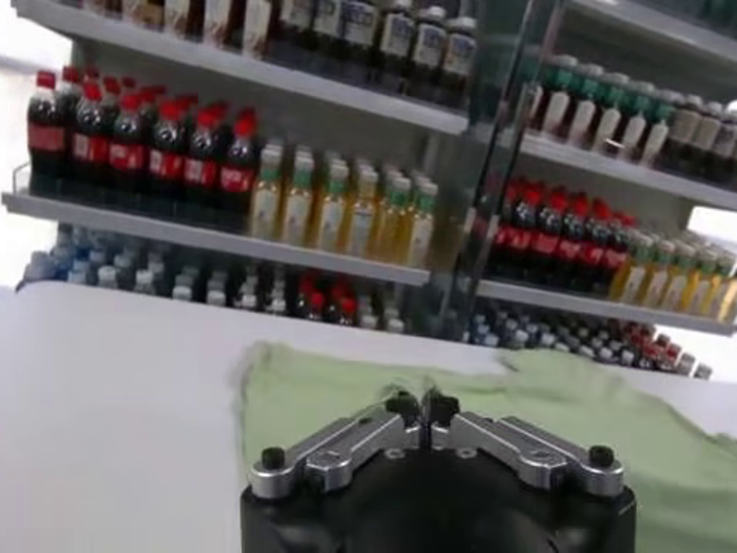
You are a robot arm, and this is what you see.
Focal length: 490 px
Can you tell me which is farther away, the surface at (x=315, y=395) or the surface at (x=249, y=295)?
That would be the surface at (x=249, y=295).
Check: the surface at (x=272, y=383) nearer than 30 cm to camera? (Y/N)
N
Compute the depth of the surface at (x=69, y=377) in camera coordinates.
38.0 cm.
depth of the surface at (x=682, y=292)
Around 131.1 cm.
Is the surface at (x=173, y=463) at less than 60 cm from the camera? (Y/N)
Y
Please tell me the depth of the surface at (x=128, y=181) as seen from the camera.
Approximately 99.0 cm.
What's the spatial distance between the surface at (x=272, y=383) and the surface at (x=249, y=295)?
The distance is about 71.8 cm.
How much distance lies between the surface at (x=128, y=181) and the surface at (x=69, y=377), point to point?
About 70.8 cm, straight-line.
